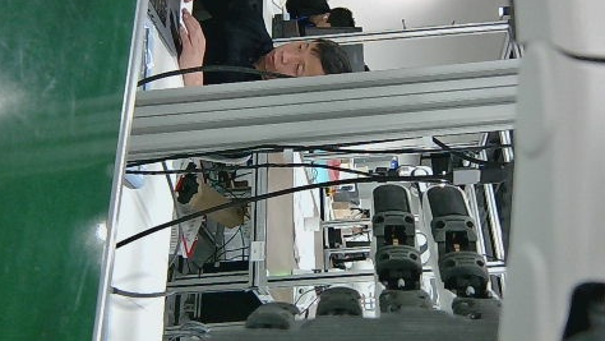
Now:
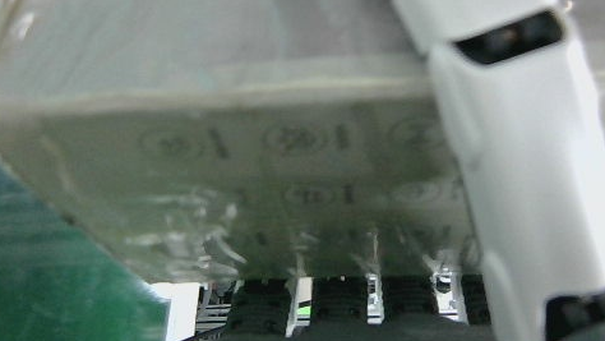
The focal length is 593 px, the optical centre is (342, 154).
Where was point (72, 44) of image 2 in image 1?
out of view
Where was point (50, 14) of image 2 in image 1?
out of view
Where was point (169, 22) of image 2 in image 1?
out of view
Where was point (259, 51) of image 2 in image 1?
out of view
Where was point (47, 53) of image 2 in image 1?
out of view
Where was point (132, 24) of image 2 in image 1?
out of view
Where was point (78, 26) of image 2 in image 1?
out of view
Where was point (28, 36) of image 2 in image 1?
out of view
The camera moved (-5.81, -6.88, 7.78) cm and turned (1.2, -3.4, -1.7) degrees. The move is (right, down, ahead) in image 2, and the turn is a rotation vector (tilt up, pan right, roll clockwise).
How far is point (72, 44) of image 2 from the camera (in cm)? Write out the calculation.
In image 1: out of view, so can't triangulate
Depth ≈ 8.2 cm
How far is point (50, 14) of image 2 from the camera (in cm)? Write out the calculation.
In image 1: out of view, so can't triangulate
Depth ≈ 8.6 cm
